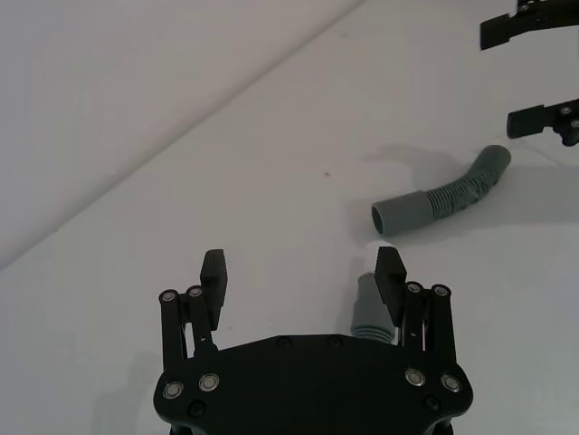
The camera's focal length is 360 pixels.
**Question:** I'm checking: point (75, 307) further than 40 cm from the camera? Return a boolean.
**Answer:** false

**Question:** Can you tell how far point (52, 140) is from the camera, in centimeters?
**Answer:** 26.0 cm

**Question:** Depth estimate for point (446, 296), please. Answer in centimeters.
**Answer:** 12.8 cm

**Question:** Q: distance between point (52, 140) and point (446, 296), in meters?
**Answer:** 0.280 m

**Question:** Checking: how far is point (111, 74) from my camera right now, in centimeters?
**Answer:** 27.7 cm

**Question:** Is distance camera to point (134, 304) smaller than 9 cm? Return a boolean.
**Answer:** false

